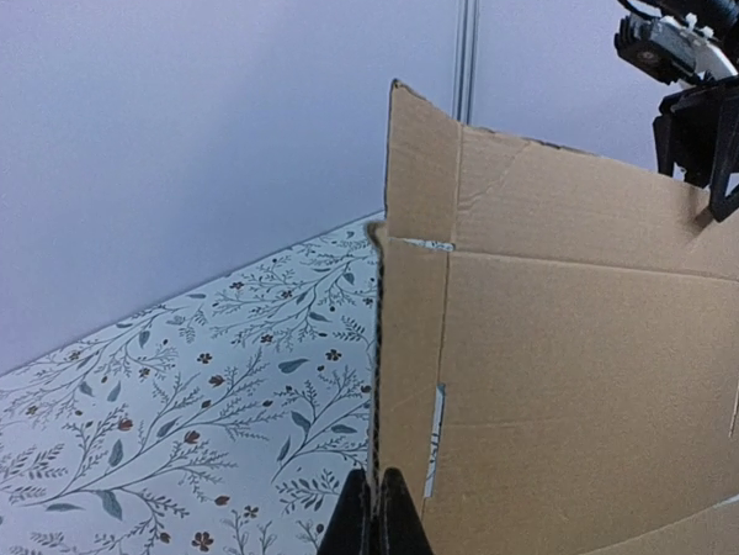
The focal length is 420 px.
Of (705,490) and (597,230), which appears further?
(705,490)

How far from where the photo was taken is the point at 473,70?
77.4 centimetres

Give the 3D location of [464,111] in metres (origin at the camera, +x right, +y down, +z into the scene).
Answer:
(0.199, -0.345, 0.815)

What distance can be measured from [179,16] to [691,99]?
51.0 cm

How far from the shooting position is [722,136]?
7.34 inches

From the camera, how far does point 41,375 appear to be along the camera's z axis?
0.381 meters

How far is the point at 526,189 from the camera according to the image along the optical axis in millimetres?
183

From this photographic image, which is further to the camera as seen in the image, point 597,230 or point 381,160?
point 381,160

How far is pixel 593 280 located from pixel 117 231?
489 millimetres

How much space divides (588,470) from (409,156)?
19.6 cm

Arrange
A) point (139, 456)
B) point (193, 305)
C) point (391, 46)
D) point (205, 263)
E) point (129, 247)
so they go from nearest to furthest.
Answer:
point (139, 456) → point (129, 247) → point (193, 305) → point (205, 263) → point (391, 46)

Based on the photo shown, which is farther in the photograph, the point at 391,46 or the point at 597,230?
the point at 391,46

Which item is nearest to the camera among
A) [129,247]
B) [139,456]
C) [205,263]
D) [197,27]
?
[139,456]

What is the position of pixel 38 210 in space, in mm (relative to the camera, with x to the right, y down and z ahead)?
(-364, -72, 359)

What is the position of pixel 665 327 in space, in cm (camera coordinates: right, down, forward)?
(17.0, 2.9, 19.9)

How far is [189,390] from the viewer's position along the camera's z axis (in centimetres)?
39.0

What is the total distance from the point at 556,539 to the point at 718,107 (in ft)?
0.965

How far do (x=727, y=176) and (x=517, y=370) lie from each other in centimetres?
18.3

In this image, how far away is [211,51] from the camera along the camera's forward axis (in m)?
0.436

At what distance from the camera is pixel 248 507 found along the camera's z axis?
0.288 meters

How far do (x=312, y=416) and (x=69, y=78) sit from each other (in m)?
0.429

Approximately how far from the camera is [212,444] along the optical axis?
0.337 meters

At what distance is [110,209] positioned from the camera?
42.5 centimetres
